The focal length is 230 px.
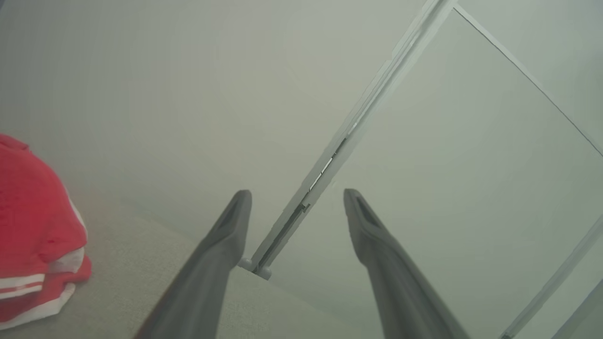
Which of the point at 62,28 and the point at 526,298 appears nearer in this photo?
the point at 62,28

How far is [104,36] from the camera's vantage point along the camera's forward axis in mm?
573

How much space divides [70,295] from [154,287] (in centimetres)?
9.0

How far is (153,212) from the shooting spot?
0.680m

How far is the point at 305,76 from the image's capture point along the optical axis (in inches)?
25.48

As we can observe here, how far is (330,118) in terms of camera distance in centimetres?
67.9

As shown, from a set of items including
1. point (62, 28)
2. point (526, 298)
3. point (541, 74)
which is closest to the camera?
point (62, 28)

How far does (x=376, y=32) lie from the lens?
64.1cm

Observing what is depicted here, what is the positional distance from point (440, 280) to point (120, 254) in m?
0.939

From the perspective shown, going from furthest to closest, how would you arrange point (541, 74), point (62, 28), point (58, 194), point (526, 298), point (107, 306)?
point (526, 298)
point (541, 74)
point (62, 28)
point (107, 306)
point (58, 194)

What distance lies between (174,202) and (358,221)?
0.721 metres

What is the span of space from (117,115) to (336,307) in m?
0.911

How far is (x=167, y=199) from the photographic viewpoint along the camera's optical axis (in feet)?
2.222

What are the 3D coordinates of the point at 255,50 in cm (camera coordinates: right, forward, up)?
(-12.6, 61.9, 35.1)

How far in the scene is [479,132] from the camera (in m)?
0.728

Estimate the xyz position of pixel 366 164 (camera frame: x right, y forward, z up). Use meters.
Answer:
(0.204, 0.724, 0.050)

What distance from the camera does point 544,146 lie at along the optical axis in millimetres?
748

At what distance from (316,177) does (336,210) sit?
0.129 meters

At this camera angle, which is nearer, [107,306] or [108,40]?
[107,306]

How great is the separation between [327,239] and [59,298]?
65.1 centimetres

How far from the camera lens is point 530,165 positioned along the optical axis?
757 mm

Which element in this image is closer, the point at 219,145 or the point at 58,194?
the point at 58,194

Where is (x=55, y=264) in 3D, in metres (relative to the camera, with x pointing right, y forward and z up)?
(-0.223, 0.197, -0.077)
